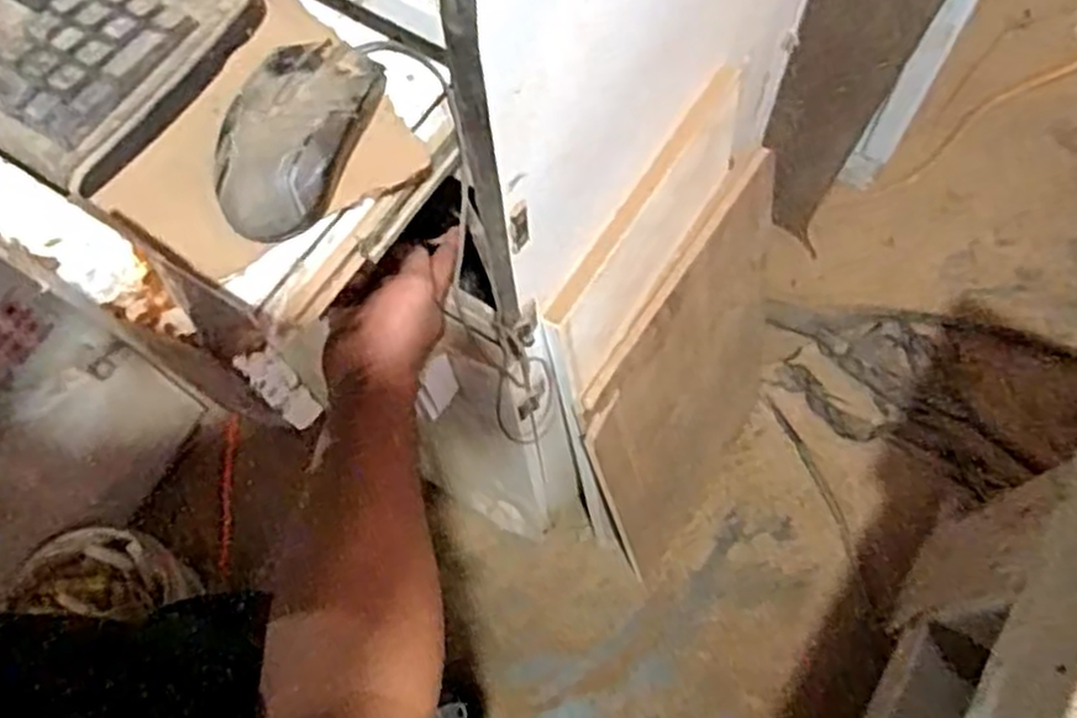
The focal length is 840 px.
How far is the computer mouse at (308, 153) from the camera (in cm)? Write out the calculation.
Edges: (342, 42), (245, 239)
Actual size ≈ 10.8 cm
Size in the image = √((342 - 245)² + (239 - 42)²) = 220 px
Depth = focal length × actual size / size in the image = 840 × 10.8 / 220 = 41.2 cm
